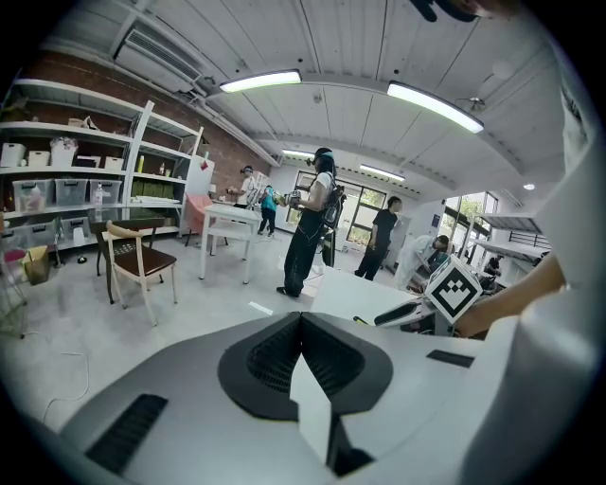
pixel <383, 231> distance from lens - 221 cm.
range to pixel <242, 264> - 204 cm.
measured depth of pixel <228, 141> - 300 cm.
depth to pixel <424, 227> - 424 cm.
